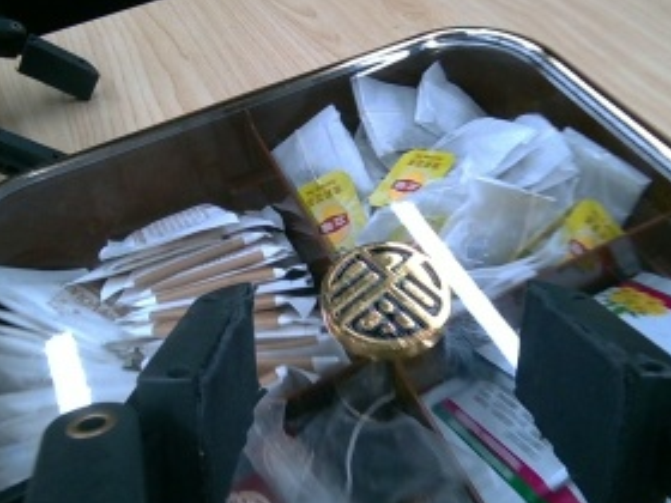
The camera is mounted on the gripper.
Give your best guess for how wide the round gold-foil disc is. -> 0.032 meters
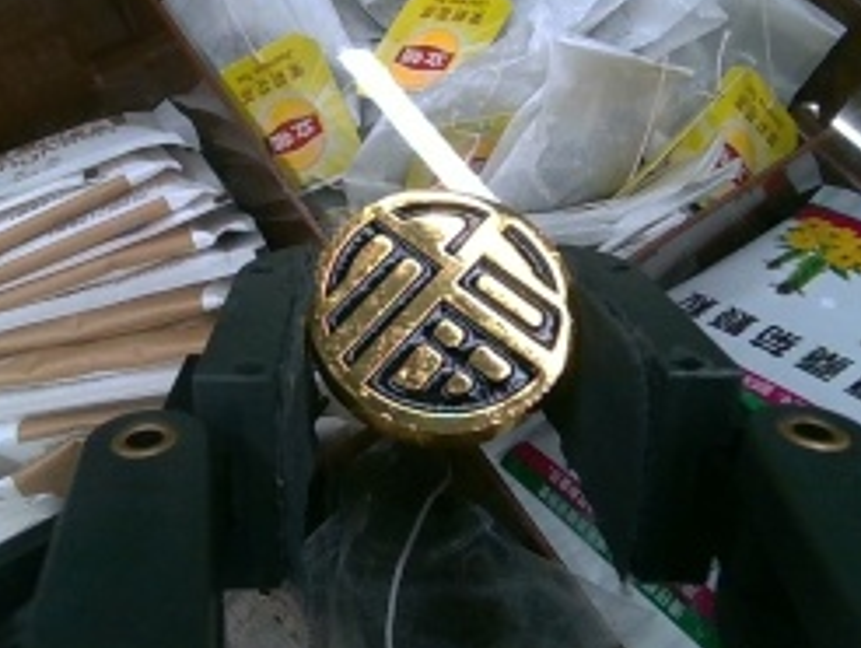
Give your best guess for how wide the gold knob is. -> 0.031 meters
